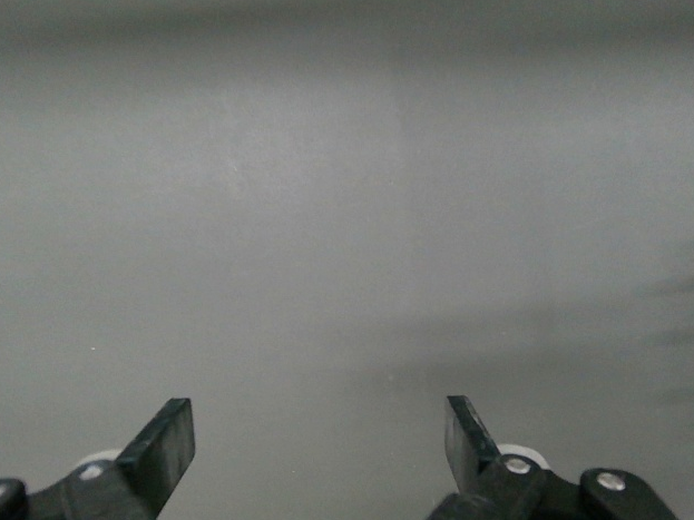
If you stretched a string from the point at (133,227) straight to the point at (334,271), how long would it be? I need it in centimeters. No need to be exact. approx. 26 centimeters
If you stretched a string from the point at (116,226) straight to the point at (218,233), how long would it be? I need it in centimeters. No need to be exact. approx. 13 centimeters
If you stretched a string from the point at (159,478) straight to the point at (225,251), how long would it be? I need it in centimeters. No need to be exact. approx. 44 centimeters
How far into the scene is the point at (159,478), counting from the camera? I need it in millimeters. approx. 125 millimeters
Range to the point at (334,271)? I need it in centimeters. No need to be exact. approx. 55 centimeters
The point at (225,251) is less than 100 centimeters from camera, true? yes
